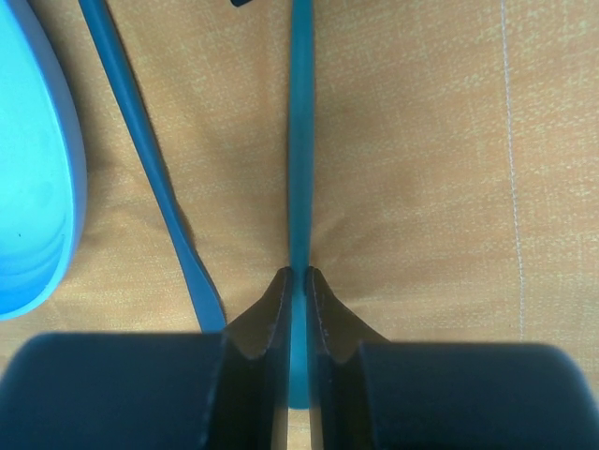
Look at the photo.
[request] how far away is the point at (148,314) from the camera in this shot
Measure in cm. Roughly is fine. Say it as you would aloud.
[reply] nineteen centimetres
[request] how far away is the point at (444,286) from the camera in this shot
Measure in cm. Roughly is fine. Say it as you would aloud.
[reply] fourteen centimetres
[request] how far away is the point at (1,233) from the camera in this shot
Measure in cm. Roughly is fine. Say it as you would aloud.
[reply] eighteen centimetres
[request] how far away is the point at (524,64) from the camera in this shot
Measure in cm. Roughly is fine. Say it as you would aloud.
[reply] ten centimetres
[request] how far away is the point at (299,313) from the camera in this shot
Measure in cm. Roughly is fine. Say it as you would aloud.
[reply] fifteen centimetres
[request] how far away is the point at (317,67) from the camera in this shot
Measure in cm. Roughly is fine. Say it as you would aloud.
[reply] twelve centimetres
[request] How far is the point at (432,28) from where the picture was taken, in cm? Roughly is fine. Say it as you would aloud.
[reply] ten centimetres
